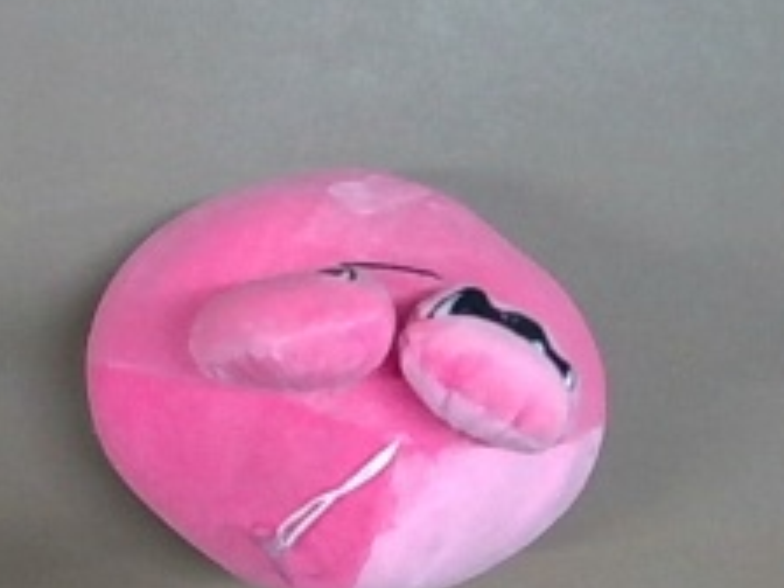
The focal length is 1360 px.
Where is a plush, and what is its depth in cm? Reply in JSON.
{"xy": [348, 390], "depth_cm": 41.8}
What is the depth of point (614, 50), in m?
0.54
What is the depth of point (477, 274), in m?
0.45
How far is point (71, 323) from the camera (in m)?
0.56
